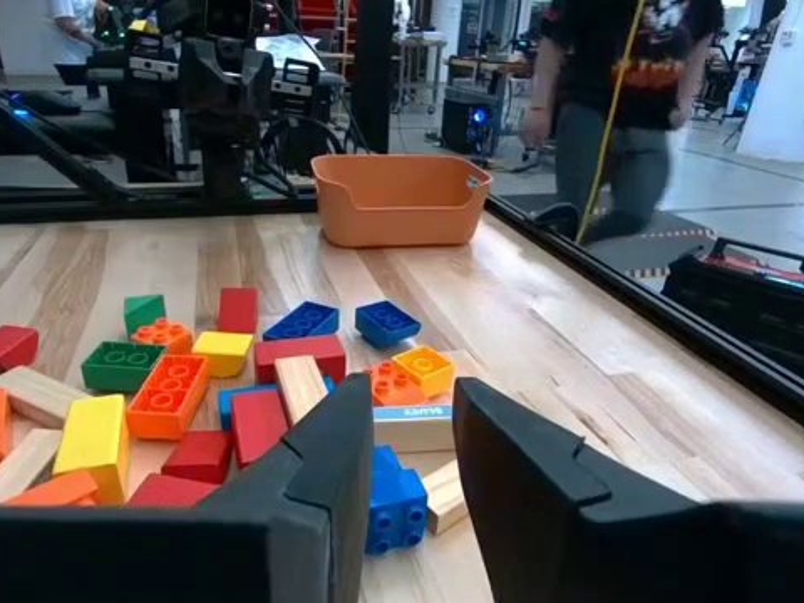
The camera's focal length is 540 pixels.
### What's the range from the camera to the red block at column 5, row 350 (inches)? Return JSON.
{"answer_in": 14.6}

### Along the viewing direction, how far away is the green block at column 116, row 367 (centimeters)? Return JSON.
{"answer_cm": 35.6}

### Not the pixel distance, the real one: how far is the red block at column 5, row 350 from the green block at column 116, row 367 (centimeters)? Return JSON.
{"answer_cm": 8.6}

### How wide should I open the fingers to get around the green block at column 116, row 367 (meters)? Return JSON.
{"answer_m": 0.045}

